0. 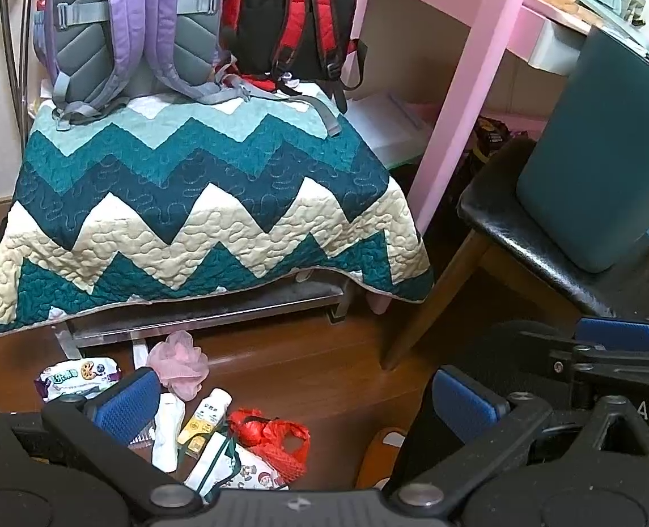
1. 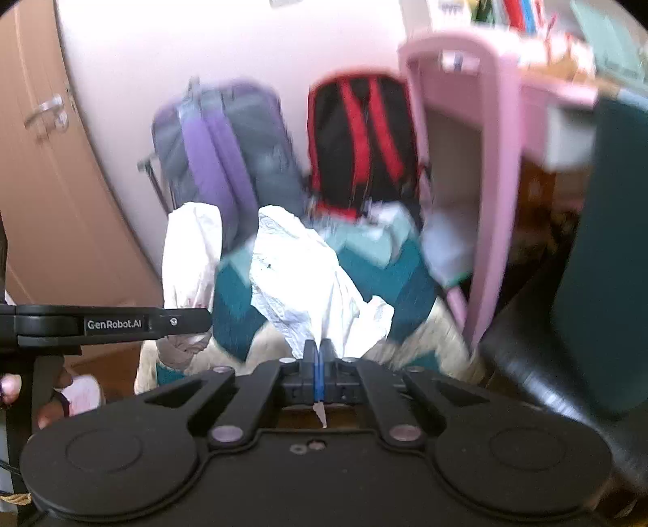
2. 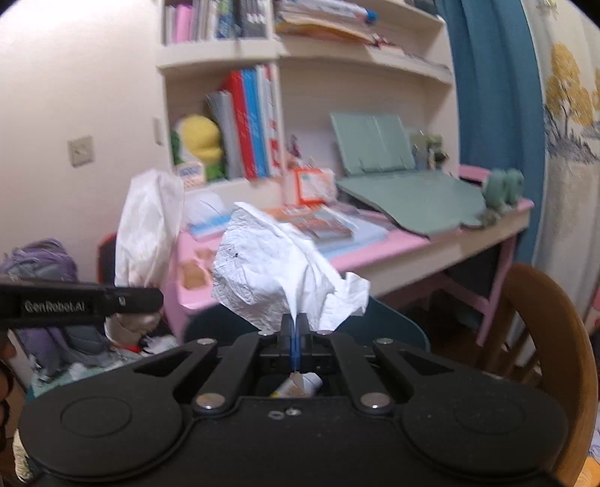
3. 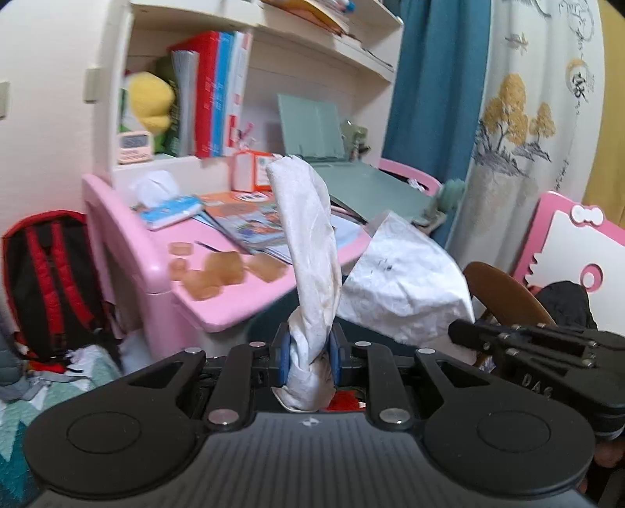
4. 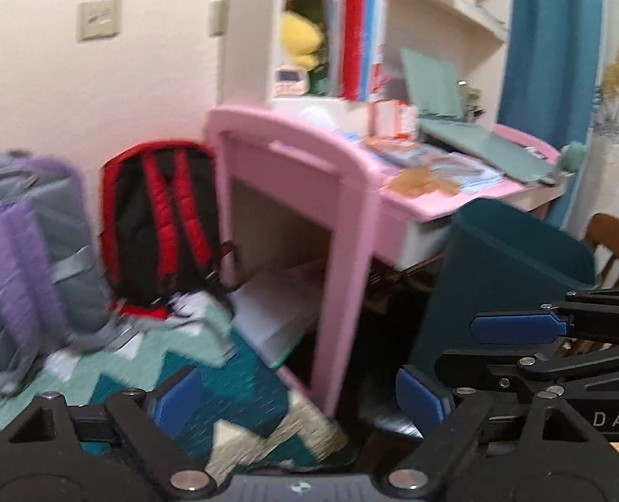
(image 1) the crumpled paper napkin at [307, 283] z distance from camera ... 15.7 centimetres.
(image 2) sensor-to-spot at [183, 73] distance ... 57.6 centimetres.
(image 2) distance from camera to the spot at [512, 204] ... 47.0 centimetres.
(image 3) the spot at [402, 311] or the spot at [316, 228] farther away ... The spot at [402, 311].
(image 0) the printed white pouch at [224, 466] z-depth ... 61.5 centimetres.
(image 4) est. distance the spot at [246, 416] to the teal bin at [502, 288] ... 43.6 centimetres.
